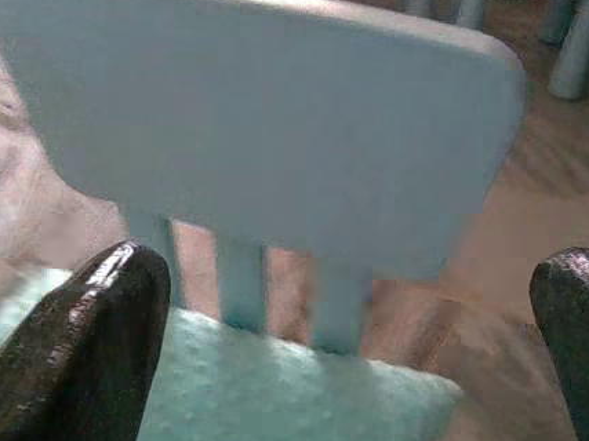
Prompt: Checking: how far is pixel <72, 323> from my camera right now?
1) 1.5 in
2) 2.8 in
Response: 2)

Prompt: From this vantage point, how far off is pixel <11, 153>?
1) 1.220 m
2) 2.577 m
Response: 1)

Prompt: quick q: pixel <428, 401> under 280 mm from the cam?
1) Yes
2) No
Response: 2)

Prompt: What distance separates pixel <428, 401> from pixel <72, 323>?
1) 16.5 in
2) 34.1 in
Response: 1)

